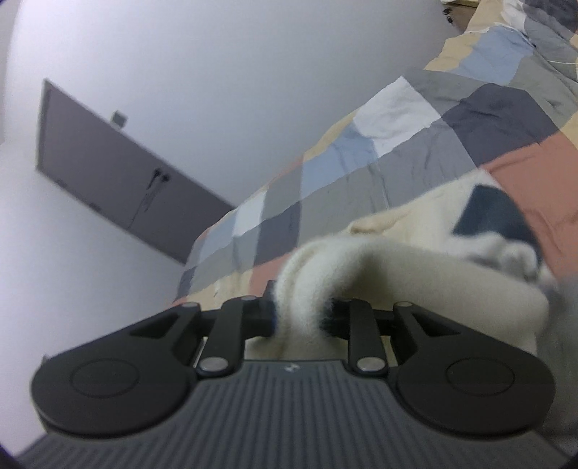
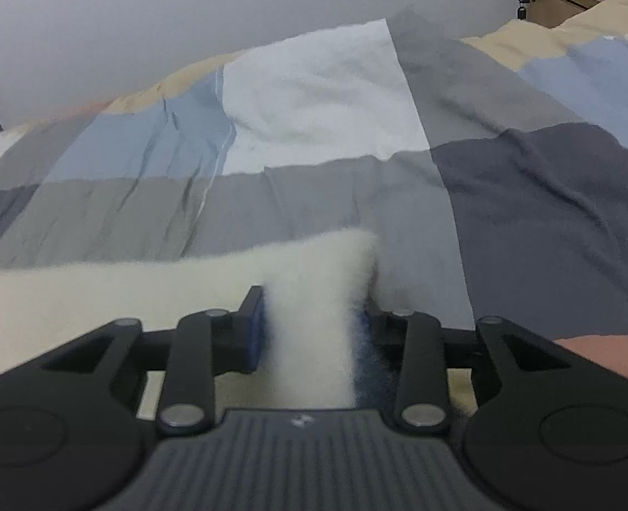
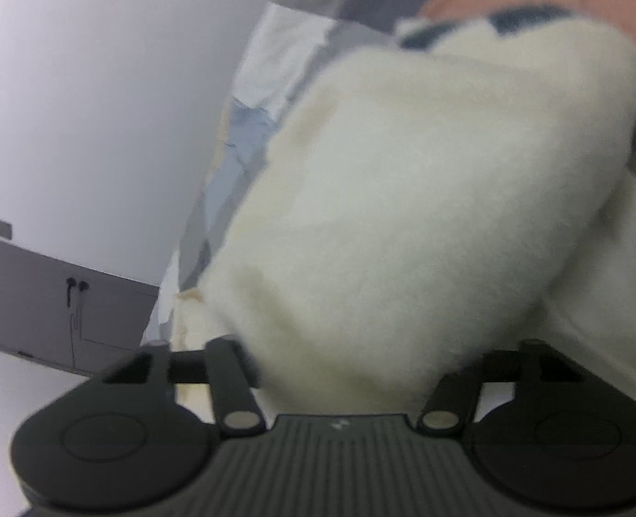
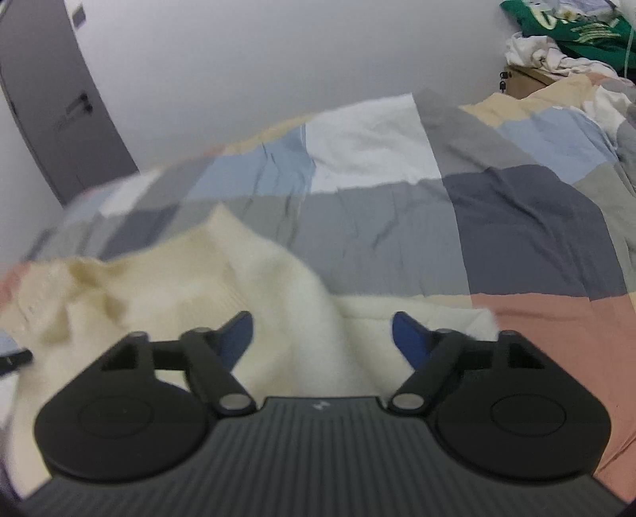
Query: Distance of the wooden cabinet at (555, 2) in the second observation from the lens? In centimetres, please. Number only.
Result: 65.0
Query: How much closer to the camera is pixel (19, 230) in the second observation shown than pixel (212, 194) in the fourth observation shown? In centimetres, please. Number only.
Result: 12.7
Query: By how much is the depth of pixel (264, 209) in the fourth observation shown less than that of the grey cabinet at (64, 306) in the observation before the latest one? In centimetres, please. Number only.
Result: 98.5
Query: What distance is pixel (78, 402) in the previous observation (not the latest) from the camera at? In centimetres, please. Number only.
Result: 5.5
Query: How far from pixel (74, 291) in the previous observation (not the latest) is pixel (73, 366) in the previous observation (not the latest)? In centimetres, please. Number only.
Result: 72.7
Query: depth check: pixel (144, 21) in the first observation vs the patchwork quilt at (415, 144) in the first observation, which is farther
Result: pixel (144, 21) in the first observation
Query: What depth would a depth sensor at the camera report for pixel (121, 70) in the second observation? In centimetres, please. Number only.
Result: 97.9
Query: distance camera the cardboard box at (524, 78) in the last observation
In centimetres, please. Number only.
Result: 63.7
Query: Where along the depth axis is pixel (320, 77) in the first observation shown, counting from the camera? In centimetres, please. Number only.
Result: 105.8
